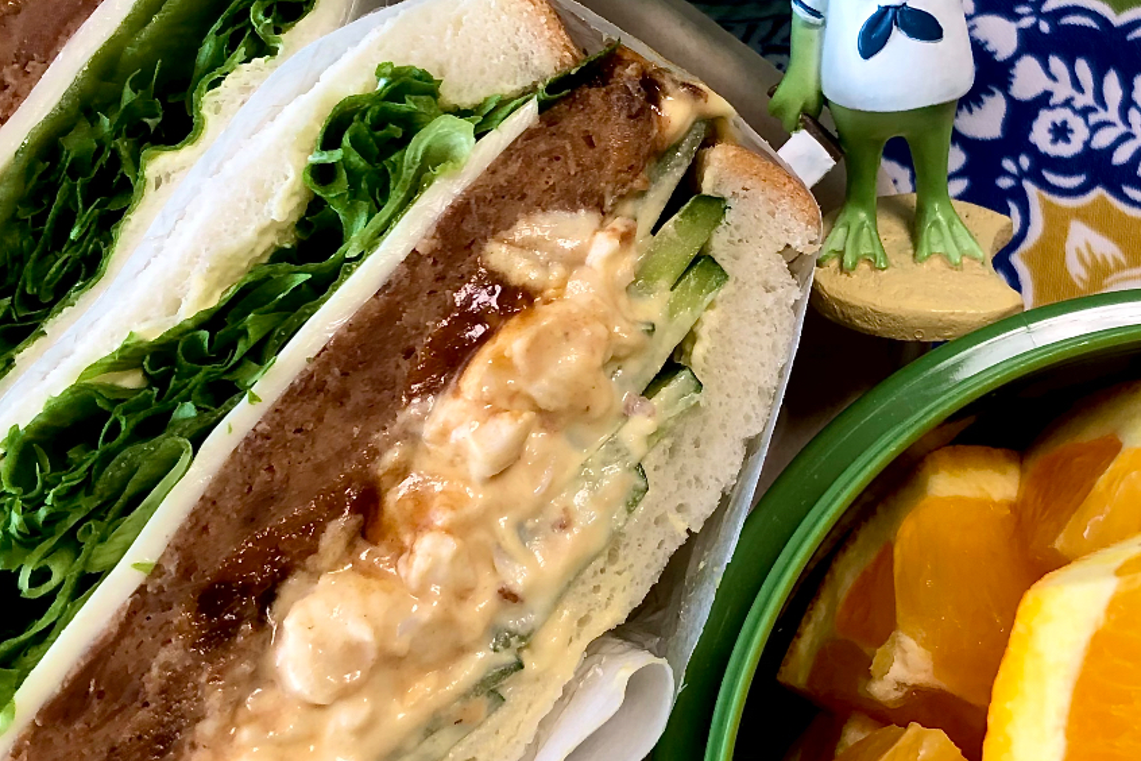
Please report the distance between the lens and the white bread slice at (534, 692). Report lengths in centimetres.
20.4 cm.
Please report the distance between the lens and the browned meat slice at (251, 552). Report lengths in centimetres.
19.7 cm.
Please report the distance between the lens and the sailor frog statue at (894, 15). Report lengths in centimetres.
20.2 cm.
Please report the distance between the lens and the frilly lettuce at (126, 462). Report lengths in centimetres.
19.9 cm.
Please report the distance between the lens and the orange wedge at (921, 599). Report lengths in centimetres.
19.8 cm.
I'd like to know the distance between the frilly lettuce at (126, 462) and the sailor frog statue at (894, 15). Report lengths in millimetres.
94 mm.
